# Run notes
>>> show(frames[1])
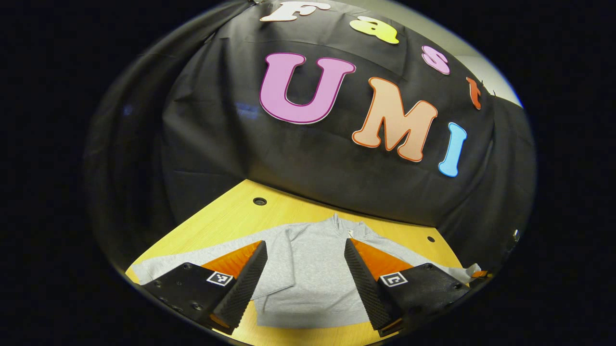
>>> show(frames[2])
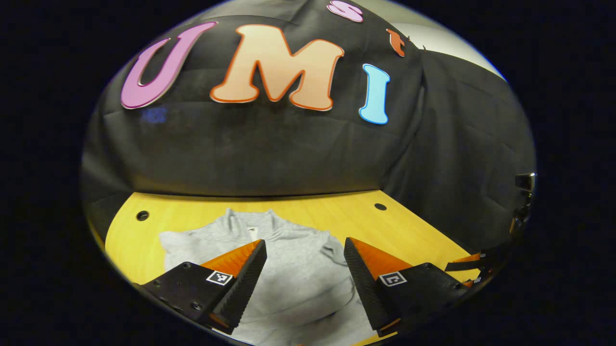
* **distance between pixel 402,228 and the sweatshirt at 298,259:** 370 millimeters
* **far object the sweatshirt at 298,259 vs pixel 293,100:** Pixel 293,100
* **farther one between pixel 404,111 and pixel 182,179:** Pixel 404,111
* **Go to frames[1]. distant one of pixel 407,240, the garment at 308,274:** Pixel 407,240
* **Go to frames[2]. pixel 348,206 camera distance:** 506 millimeters
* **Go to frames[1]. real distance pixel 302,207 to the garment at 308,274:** 297 millimeters
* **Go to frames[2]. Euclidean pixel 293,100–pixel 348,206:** 412 millimeters
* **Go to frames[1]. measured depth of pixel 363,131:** 482 millimeters
